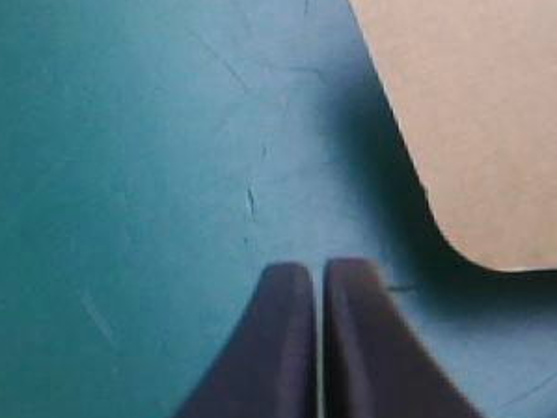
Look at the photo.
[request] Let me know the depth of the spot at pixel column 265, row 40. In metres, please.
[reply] Estimated at 0.295 metres.
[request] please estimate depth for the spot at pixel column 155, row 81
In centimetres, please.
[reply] That's 29.3 centimetres.
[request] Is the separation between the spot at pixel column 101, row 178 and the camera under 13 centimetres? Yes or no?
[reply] no
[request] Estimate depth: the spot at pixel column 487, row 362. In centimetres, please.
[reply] I'd say 26.0 centimetres.
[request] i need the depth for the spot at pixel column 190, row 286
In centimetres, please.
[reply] Approximately 27.2 centimetres.
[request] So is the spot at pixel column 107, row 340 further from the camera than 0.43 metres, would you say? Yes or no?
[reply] no
